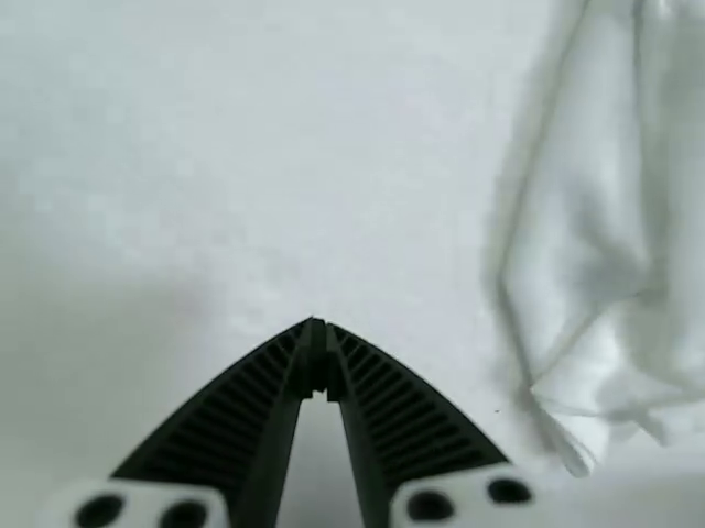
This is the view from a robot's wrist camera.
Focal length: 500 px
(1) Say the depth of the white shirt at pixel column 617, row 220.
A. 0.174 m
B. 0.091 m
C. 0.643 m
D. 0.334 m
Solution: A
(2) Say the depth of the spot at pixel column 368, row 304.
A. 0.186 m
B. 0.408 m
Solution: A
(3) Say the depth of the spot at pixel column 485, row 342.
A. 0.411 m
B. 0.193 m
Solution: B
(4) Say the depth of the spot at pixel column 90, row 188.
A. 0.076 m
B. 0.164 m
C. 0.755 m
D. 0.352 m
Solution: B
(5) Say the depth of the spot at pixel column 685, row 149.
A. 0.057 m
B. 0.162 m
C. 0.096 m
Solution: B
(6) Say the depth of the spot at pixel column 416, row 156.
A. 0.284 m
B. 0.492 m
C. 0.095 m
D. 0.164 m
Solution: D
